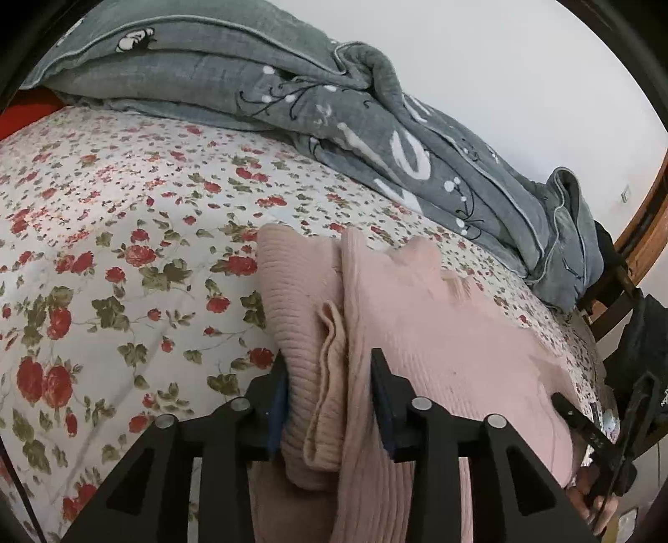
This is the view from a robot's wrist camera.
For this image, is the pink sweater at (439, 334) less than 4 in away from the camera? No.
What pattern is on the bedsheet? Red roses with green leaves
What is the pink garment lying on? It is lying on the bed's floral sheet.
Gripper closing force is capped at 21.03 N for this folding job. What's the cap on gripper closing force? 21.03 N
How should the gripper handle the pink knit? Pinch gently, avoid stretching it
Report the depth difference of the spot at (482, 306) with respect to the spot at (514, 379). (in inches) 2.7 in.
